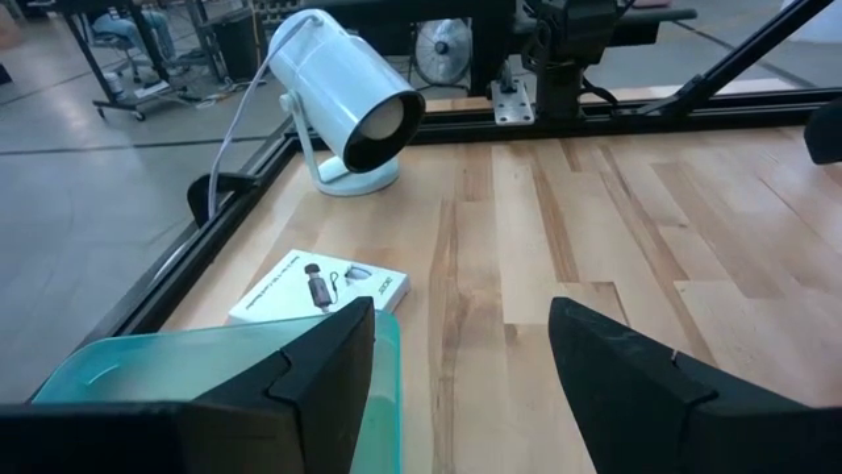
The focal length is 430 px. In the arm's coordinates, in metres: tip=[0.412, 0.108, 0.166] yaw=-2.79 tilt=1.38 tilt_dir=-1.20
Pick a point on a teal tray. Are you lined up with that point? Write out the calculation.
Teal tray: pixel (158, 369)
Spot straight below the gripper: below the picture
Error right in the picture ≈ -0.183 m
Error up in the picture ≈ 0.093 m
Picture right, in the arm's axes = (cos(yaw), sin(yaw)) = (cos(-2.79), sin(-2.79)) = (-0.939, -0.344)
Picture up, in the arm's axes = (-sin(yaw), cos(yaw)) = (0.344, -0.939)
Move = error right · picture right + error up · picture up = -0.183 · (-0.939, -0.344) + 0.093 · (0.344, -0.939) = (0.204, -0.024) m
Goal = tip + move = (0.412, 0.108) + (0.204, -0.024) = (0.616, 0.084) m
Length of the move = √(0.204² + (-0.024)²) = 0.205 m
Lined up (within 0.02 m)? 0.205 ≥ 0.02, so no
